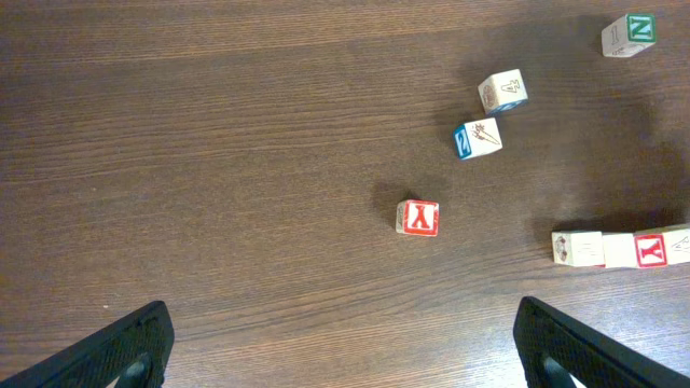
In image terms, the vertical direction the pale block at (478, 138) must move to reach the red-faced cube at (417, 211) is down.
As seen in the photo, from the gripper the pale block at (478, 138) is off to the right.
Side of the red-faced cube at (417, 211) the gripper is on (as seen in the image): left
